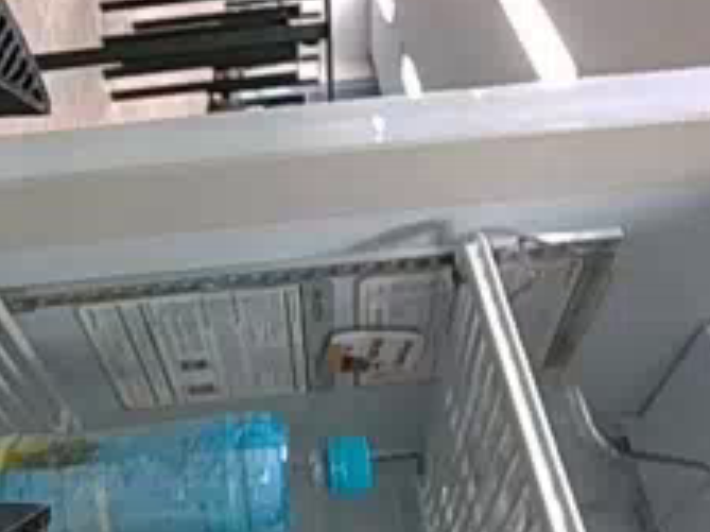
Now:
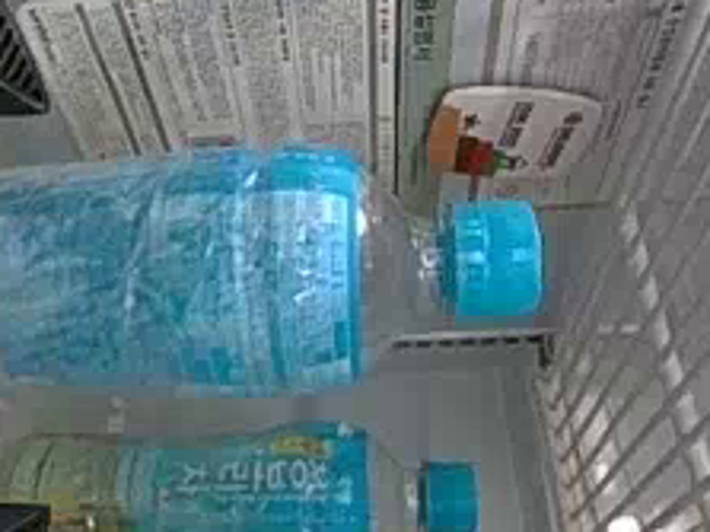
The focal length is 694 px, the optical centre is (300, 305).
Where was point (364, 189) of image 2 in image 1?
[286, 439]
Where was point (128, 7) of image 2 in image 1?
[146, 306]
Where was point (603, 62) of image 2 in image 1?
[420, 317]
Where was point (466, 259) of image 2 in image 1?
[335, 469]
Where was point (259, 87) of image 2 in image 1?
[222, 336]
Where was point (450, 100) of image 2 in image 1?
[335, 340]
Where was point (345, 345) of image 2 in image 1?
[281, 515]
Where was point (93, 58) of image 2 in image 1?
[122, 327]
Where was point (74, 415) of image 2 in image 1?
out of view
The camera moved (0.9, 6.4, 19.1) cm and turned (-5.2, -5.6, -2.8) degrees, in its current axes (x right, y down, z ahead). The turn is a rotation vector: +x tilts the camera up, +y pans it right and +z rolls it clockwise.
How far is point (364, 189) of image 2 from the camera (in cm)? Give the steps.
Same point in image 1: (286, 439)
Lens distortion: small
Corrected for the turn = (286, 439) rotated by (5.2, 5.6, 2.8) degrees = (349, 376)
Disparity in y = 376 - 189 = 187 px
Pixels from centre = 376 - 305 = 71 px
Depth = (focal length * move down - pixels from centre * move ahead) / disparity = (694 * 6.4 - 71 * 19.1) / 187 = (4441.6 - 1356.1) / 187 = 3085.5 / 187 = 16.5 cm
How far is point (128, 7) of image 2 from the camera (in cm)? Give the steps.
Same point in image 1: (146, 306)
Lens distortion: small
Corrected for the turn = (146, 306) rotated by (5.2, 5.6, 2.8) degrees = (217, 238)
Disparity in y = 238 - 7 = 231 px
Pixels from centre = 238 - 305 = -67 px
Depth = (focal length * move down - pixels from centre * move ahead) / disparity = (694 * 6.4 - (-67) * 19.1) / 231 = (4441.6 - (-1279.7)) / 231 = 5721.3 / 231 = 24.8 cm
